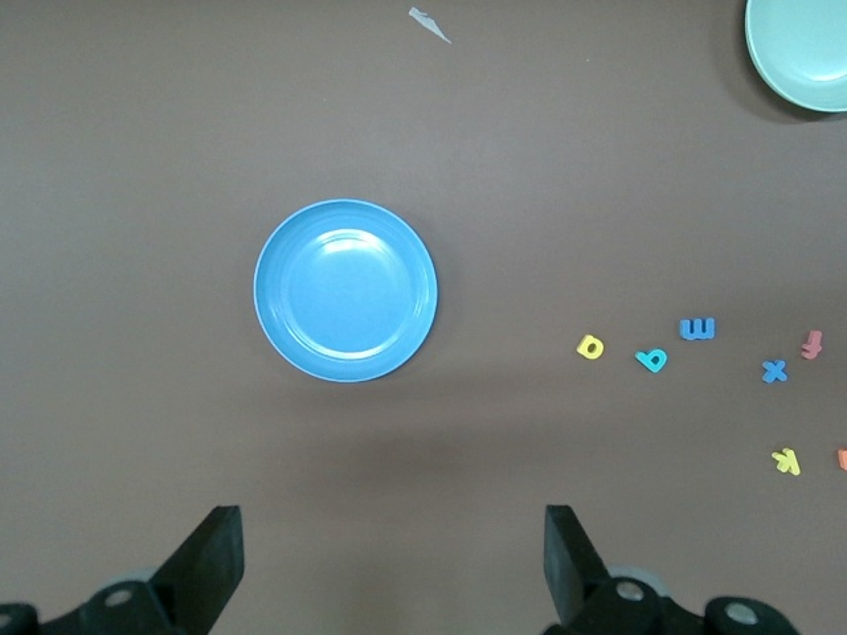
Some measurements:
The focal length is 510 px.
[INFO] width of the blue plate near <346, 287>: 0.195 m
